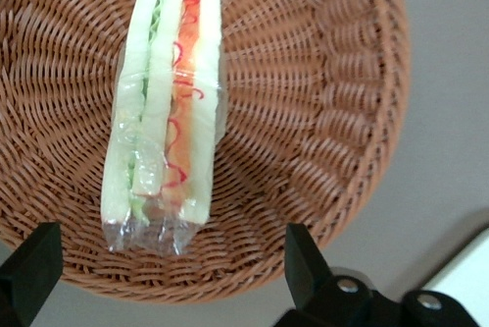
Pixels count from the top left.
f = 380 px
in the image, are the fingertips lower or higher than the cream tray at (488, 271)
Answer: In the image, the fingertips appear higher than the cream tray at (488, 271).
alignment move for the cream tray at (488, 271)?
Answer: Lining the jaws up with the cream tray requires a translation of 238 millimeters right and 99 millimeters down.
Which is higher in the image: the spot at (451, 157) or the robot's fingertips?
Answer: The spot at (451, 157) is higher in the image.
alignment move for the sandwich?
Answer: Lining the jaws up with the sandwich requires a translation of 6 millimeters left and 51 millimeters up.
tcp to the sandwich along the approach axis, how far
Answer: The sandwich lies ahead of the gripper tips, along the gripper axis, by 22 millimeters.
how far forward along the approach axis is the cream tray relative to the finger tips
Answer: Measured along the approach axis, the fingertips are short of the cream tray by 120 millimeters.
